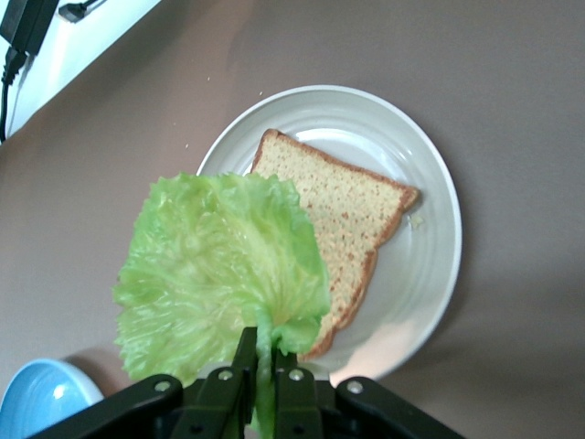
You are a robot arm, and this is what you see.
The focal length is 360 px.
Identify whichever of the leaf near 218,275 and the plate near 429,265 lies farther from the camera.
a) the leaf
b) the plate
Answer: b)
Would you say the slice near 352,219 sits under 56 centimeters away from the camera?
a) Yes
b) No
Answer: a)
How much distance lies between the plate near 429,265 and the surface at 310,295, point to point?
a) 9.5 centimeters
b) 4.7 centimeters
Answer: a)
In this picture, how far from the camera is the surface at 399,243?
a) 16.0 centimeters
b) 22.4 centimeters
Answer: b)
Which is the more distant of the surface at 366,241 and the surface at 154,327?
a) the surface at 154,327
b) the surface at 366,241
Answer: b)
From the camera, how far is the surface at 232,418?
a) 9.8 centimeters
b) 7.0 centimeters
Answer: a)
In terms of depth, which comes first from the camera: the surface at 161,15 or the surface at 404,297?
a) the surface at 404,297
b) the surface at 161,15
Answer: a)
